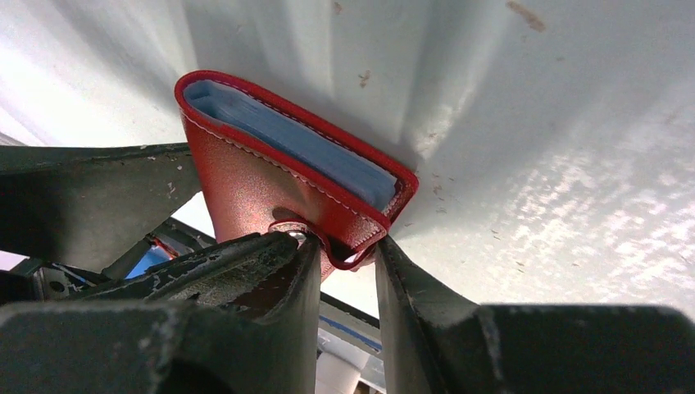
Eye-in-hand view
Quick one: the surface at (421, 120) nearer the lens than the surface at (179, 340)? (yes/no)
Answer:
no
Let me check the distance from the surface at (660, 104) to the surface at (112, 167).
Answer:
5.6 inches
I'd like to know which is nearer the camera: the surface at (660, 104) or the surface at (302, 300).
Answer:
The surface at (660, 104) is closer to the camera.
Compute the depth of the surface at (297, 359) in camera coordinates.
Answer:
About 3.1 inches.
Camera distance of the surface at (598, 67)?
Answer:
It's about 2.0 inches away.
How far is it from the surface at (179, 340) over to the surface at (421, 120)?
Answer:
approx 2.3 inches
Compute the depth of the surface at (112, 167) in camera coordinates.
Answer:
I'd say 4.6 inches.
